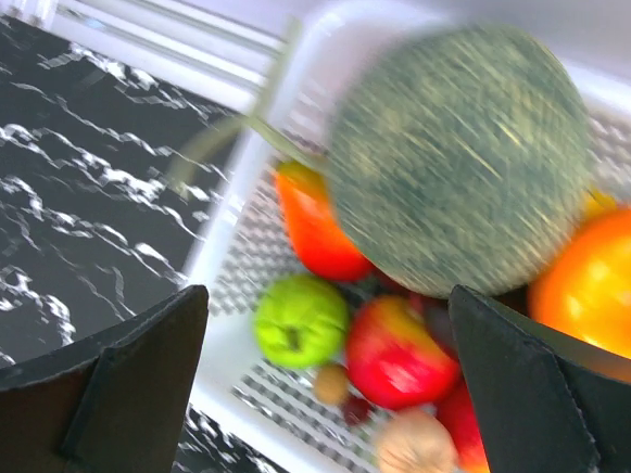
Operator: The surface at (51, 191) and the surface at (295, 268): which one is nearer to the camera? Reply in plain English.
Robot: Of the surface at (51, 191) and the surface at (295, 268), the shallower in depth is the surface at (295, 268).
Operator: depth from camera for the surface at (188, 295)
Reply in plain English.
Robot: The distance between the camera and the surface at (188, 295) comes out to 136 mm.
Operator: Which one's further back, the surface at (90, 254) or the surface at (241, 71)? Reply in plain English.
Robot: As for the surface at (90, 254) and the surface at (241, 71), the farther away is the surface at (90, 254).
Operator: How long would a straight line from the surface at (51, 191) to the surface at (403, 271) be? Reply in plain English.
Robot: Measured point to point, the surface at (51, 191) and the surface at (403, 271) are 395 mm apart.
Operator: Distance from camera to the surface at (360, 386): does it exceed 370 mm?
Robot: No.
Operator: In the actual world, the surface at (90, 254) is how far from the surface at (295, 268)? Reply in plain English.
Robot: As the crow flies, the surface at (90, 254) to the surface at (295, 268) is 225 mm.
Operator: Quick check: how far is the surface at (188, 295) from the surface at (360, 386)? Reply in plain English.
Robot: The distance separating the surface at (188, 295) and the surface at (360, 386) is roughly 172 mm.
